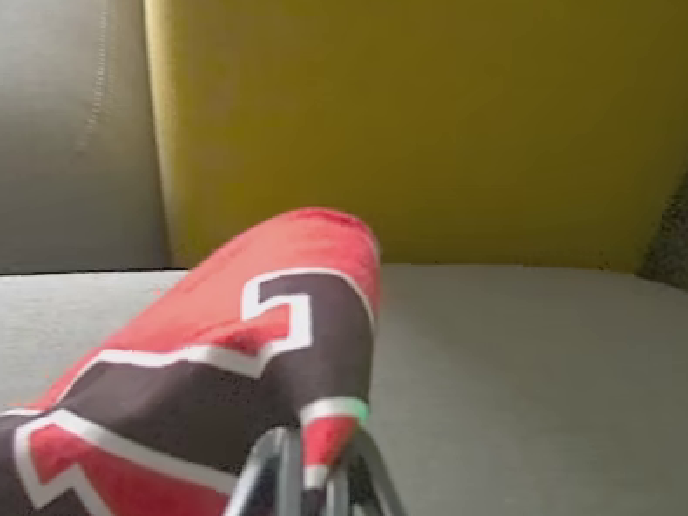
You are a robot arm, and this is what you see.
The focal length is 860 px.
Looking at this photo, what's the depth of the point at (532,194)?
19.1 inches from the camera.

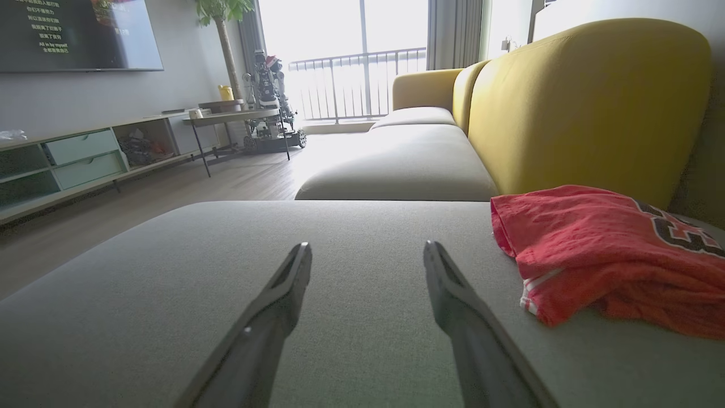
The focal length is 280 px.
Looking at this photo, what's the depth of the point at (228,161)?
114.0 inches from the camera.

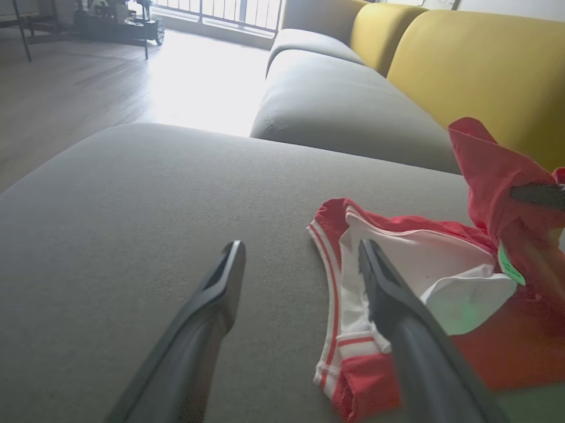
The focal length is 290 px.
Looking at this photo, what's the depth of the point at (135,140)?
16.1 inches from the camera.

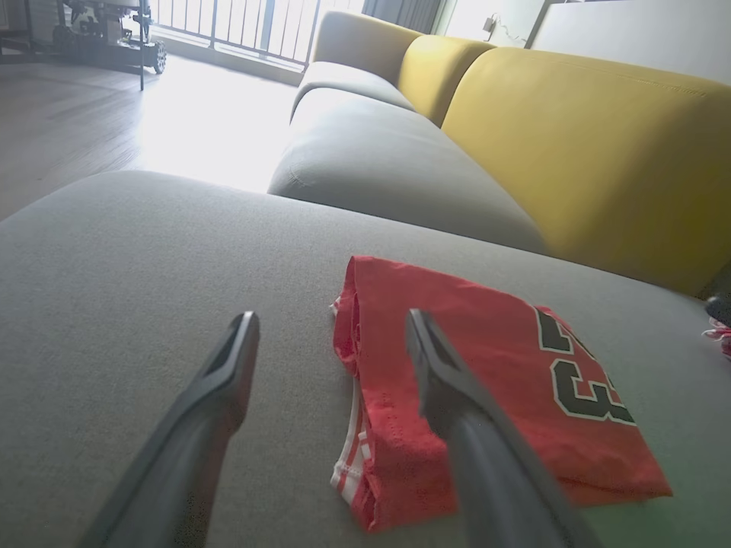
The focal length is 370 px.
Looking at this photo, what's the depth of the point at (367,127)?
41.2 inches from the camera.

